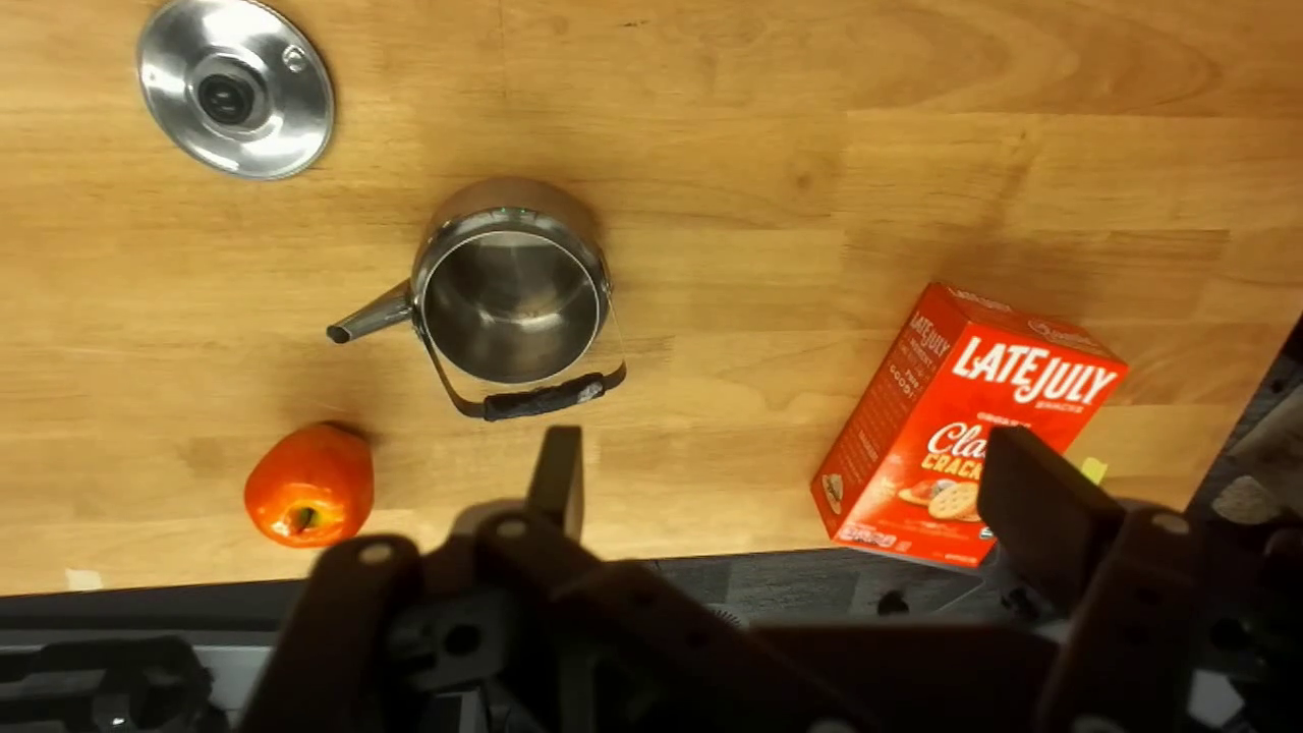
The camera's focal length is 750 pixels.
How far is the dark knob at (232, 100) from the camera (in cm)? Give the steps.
Real span ≈ 2.6 cm
Opposite edges: (198, 94), (252, 105)
Span in pixels = √((252 - 198)² + (105 - 94)²) = 55 px
Distance from the camera = focal length × real span / span in pixels = 750 × 2.6 / 55 = 35.5 cm
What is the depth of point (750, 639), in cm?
8.4
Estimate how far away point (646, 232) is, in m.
0.476
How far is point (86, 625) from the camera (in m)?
1.036
